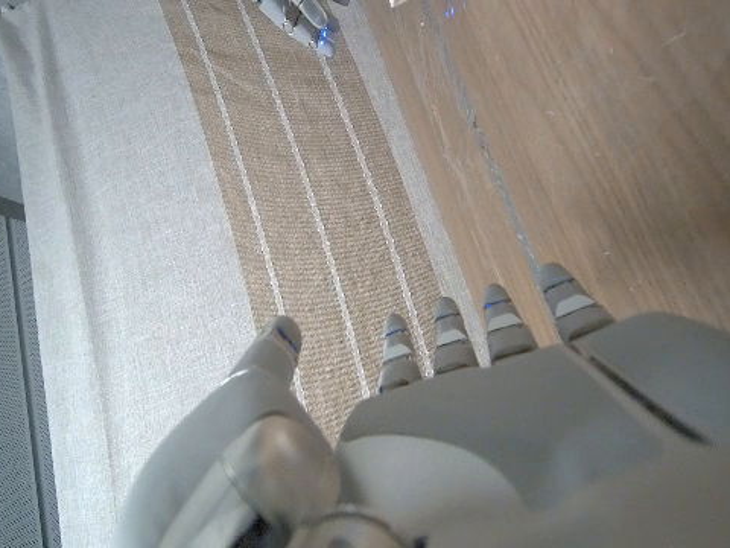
the point at x=92, y=227 range from camera	63.6 cm
camera range to the point at x=444, y=251	56.0 cm
camera range to the point at x=34, y=277	63.0 cm
camera depth of the point at x=60, y=209	65.4 cm
range to the point at x=157, y=219	62.0 cm
depth to the point at x=184, y=268	59.5 cm
the point at x=161, y=180 depth (from camera)	63.5 cm
